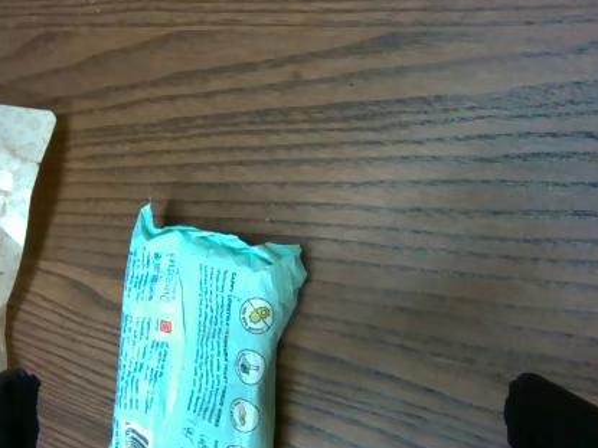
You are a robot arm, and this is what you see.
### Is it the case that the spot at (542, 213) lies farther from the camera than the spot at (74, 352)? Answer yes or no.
no

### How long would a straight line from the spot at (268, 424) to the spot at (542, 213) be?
Around 0.123 m, point to point.

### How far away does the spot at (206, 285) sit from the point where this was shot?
Somewhere near 0.174 m.

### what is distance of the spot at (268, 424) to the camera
0.175 m or so.

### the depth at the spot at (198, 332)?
The camera is 0.180 m from the spot at (198, 332).

